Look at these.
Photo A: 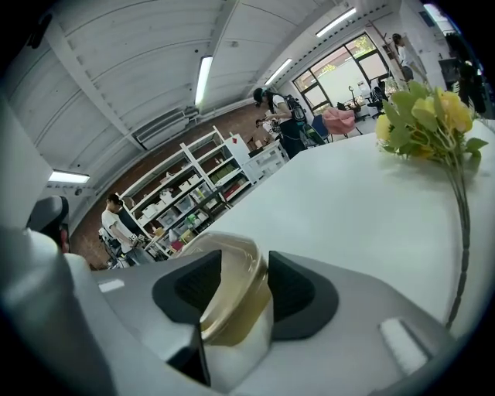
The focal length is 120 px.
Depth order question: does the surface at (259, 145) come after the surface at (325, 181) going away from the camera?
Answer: yes
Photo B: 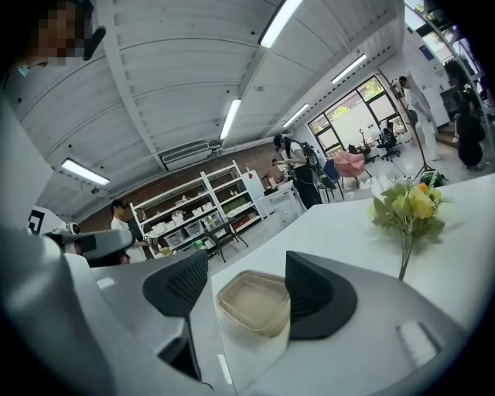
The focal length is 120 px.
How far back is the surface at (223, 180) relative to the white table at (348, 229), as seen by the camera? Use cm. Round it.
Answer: 348 cm
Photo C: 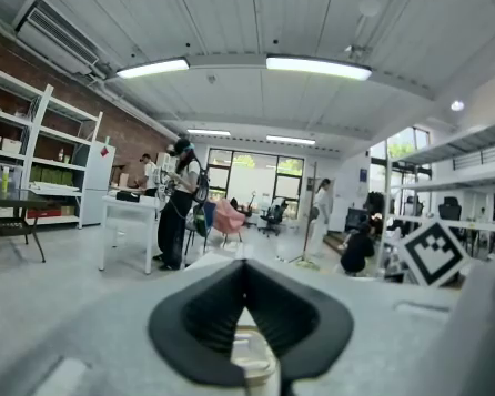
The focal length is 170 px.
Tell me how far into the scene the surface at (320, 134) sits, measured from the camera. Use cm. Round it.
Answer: 391 cm
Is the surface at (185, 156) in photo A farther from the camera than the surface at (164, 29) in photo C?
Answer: yes
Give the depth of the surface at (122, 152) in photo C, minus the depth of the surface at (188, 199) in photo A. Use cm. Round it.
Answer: 59 cm
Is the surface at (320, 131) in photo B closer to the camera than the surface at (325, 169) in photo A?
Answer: no
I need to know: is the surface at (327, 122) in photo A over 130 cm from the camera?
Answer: yes
